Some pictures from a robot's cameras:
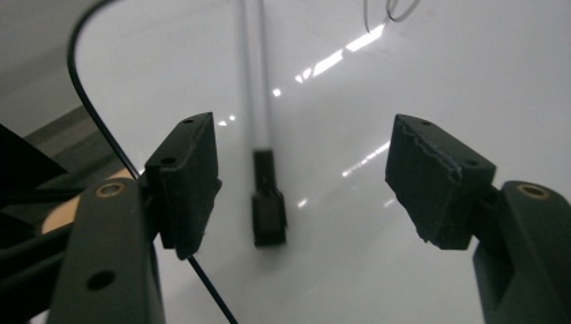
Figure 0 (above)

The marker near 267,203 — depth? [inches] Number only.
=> 5.7
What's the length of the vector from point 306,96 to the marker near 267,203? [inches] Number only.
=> 2.3
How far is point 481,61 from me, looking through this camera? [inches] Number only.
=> 6.6
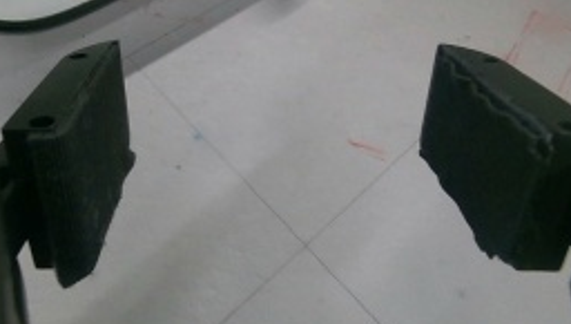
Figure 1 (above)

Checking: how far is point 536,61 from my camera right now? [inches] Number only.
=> 8.0
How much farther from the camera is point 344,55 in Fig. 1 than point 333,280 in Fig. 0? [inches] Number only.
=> 1.4
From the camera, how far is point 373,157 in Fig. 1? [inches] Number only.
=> 6.6
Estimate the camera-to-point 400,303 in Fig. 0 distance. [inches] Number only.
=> 6.3
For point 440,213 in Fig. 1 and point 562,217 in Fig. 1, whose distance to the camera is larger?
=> point 440,213 in Fig. 1
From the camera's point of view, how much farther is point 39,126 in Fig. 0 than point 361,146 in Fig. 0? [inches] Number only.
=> 42.9
